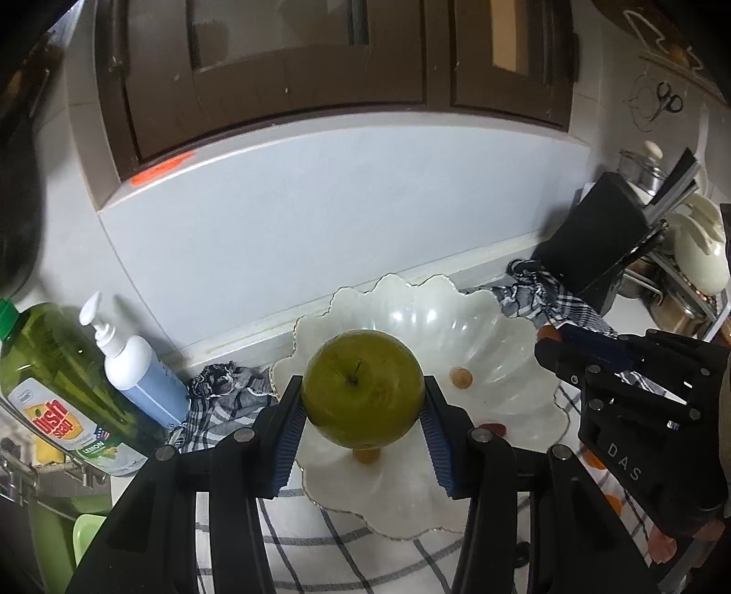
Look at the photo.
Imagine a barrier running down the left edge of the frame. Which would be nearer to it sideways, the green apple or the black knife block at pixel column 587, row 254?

the green apple

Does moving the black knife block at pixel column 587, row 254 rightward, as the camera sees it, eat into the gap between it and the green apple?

no

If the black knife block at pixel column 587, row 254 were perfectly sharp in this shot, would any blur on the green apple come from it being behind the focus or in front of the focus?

in front of the focus

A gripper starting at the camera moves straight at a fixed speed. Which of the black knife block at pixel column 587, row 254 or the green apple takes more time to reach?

the black knife block

